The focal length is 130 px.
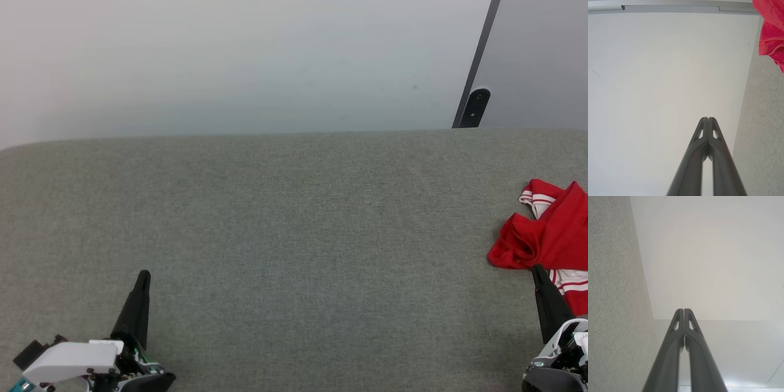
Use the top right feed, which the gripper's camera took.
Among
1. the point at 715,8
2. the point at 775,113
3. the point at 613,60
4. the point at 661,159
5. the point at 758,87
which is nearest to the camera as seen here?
the point at 775,113

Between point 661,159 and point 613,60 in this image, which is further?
point 661,159

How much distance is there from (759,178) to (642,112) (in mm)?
605

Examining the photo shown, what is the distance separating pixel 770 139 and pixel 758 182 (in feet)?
0.40

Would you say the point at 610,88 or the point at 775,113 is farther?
the point at 610,88

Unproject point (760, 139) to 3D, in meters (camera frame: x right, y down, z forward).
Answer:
(0.156, 0.089, 0.261)

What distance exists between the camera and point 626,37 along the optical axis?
0.57 metres

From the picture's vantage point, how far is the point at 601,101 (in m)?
0.72

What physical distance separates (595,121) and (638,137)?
0.23m

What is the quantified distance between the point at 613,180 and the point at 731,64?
43.93 inches

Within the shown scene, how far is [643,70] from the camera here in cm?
63.0

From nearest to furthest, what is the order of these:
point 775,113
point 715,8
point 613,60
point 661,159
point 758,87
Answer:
point 775,113 → point 758,87 → point 715,8 → point 613,60 → point 661,159

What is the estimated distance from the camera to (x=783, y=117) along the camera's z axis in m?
0.19

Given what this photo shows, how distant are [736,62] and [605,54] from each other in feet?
1.84

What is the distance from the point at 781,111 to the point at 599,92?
75.8 centimetres

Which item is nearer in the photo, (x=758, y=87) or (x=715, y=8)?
(x=758, y=87)

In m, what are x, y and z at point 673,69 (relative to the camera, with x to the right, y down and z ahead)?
(-0.055, -0.127, 0.615)

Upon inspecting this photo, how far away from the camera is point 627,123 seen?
76.7 centimetres

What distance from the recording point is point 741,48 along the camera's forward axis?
0.54 metres

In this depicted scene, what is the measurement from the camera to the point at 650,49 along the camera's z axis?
1.921 feet

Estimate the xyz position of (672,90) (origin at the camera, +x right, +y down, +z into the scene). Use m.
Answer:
(-0.065, -0.034, 0.662)

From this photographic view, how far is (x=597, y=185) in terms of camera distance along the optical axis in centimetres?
106.2

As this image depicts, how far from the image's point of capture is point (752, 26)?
495mm
